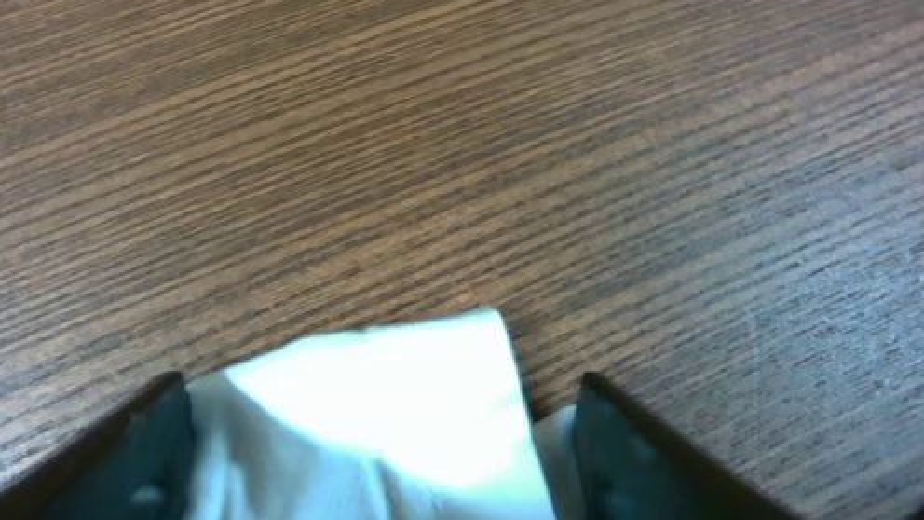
* **gripper tip distance to the white cloth at x=364, y=427:** 0.5 cm
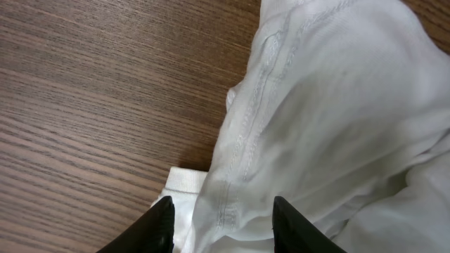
* **gripper tip distance to the fabric at x=333, y=141:** 8.3 cm
